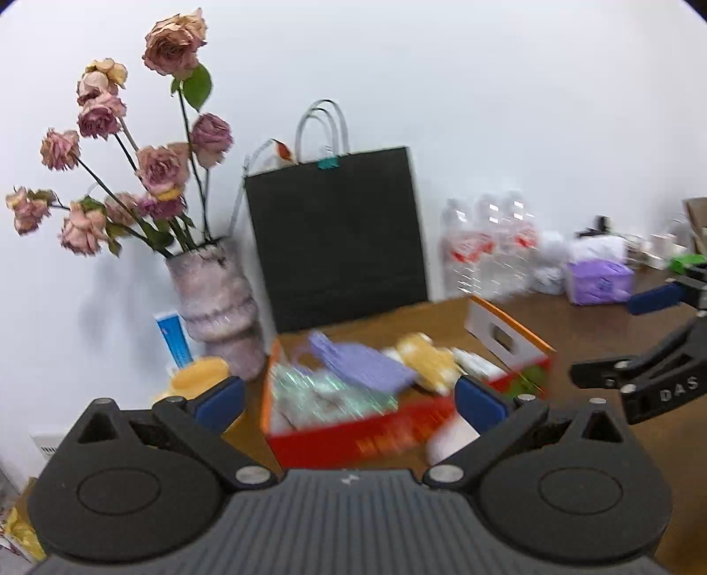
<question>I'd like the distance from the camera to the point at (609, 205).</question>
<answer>Roughly 0.656 m</answer>
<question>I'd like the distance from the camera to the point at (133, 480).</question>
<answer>Roughly 0.048 m</answer>
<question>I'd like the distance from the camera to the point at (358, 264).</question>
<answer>Roughly 0.495 m</answer>
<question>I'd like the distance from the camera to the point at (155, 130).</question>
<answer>Roughly 0.484 m</answer>
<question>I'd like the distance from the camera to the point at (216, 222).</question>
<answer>Roughly 0.556 m</answer>
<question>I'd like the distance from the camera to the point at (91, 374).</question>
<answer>Roughly 0.602 m</answer>
